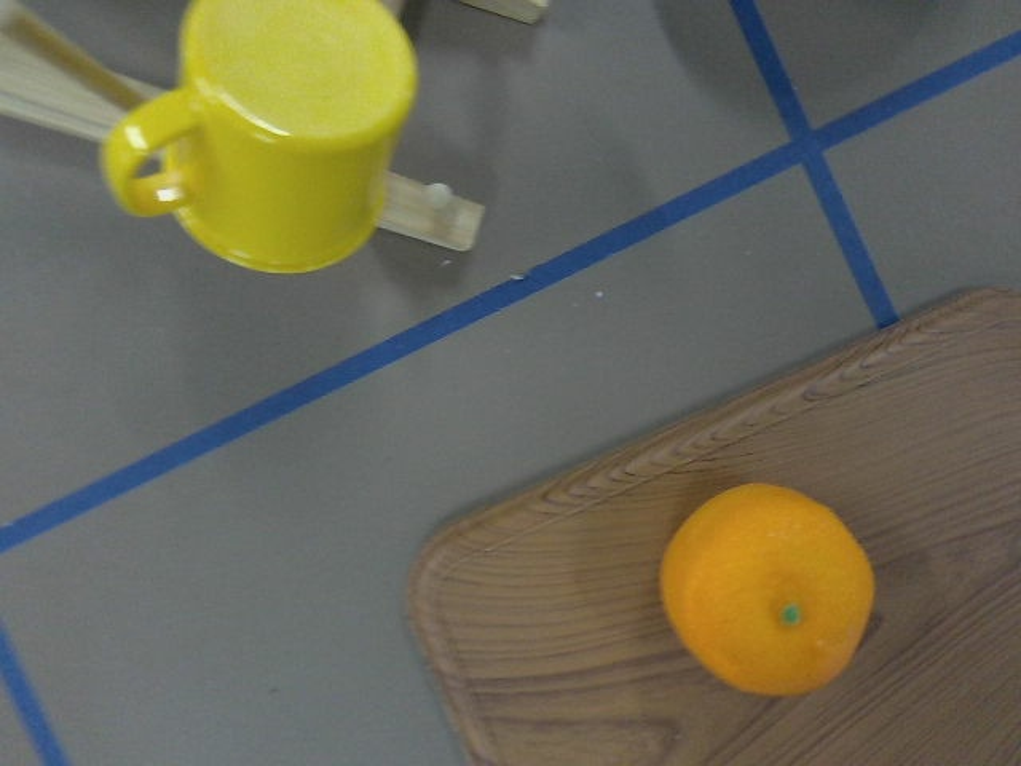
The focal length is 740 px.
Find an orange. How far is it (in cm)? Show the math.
Pixel: (768, 586)
Edges: (702, 661), (837, 516)
Size in the image = √((837 - 702)² + (661 - 516)²) = 198 px
Actual size ≈ 7.1 cm
Depth = focal length × actual size / size in the image = 740 × 7.1 / 198 = 26.5 cm
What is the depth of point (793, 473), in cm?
30.7
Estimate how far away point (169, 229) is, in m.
0.31
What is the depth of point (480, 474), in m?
0.32
